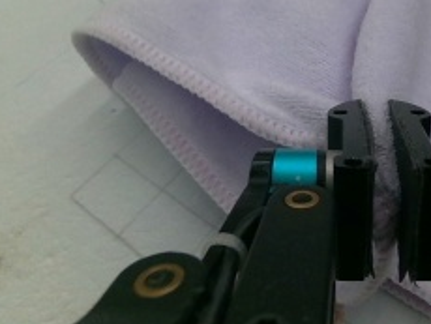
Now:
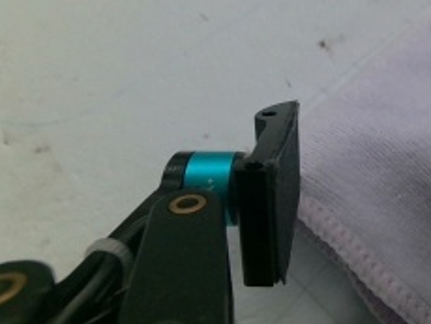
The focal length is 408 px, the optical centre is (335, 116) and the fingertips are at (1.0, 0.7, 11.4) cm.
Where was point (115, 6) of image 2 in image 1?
[9, 0]
